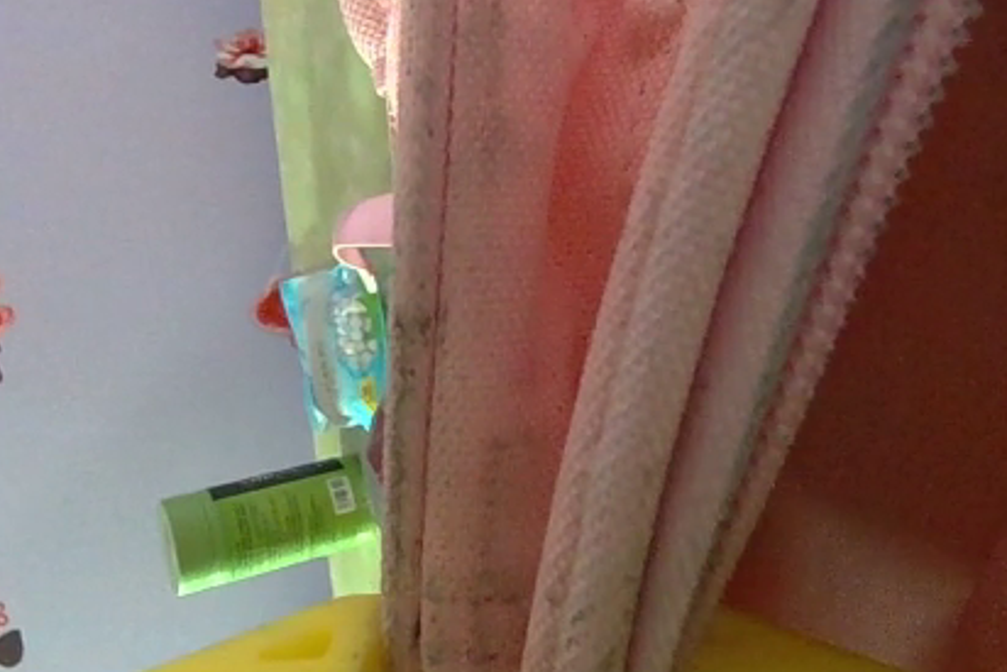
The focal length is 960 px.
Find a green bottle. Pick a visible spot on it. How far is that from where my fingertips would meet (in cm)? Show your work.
Where the fingertips would meet: pixel (499, 633), depth ~ 9.3 cm
Green bottle: pixel (267, 524), depth ~ 49.1 cm
Ahead = object depth - fingertip depth = 49.1 - 9.3 = 39.8 cm
Right of the fingertips ~ -11.2 cm
Down from the fingertips ~ 10.0 cm
Straight-line distance = sqrt(ahead**2 + right**2 + down**2) = sqrt(39.8**2 + (-11.2)**2 + 10.0**2) = 42.5 cm
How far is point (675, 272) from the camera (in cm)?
6.3
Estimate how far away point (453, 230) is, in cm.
7.5
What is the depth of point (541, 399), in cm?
7.6
